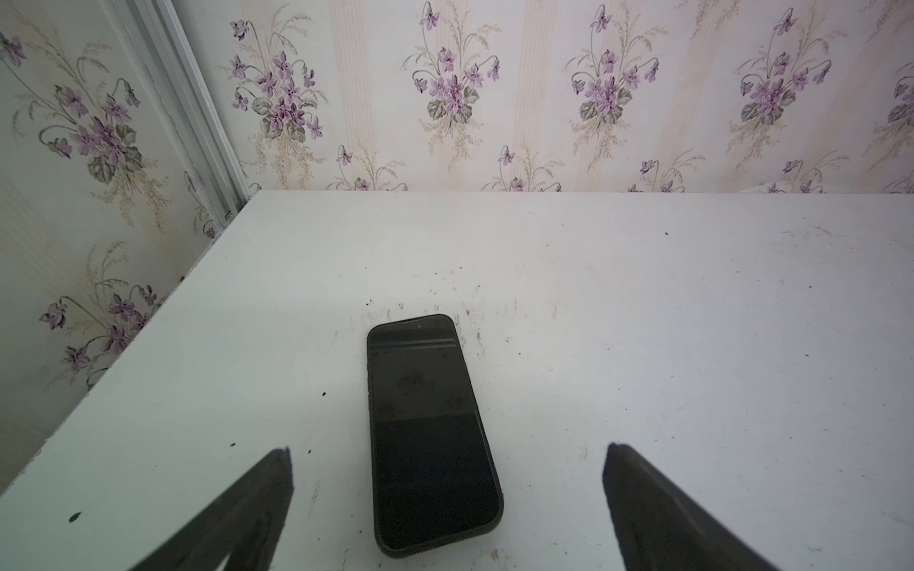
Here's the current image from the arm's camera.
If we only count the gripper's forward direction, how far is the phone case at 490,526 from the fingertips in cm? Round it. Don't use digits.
four centimetres
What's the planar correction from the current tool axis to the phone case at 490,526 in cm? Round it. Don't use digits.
right: two centimetres / down: eleven centimetres
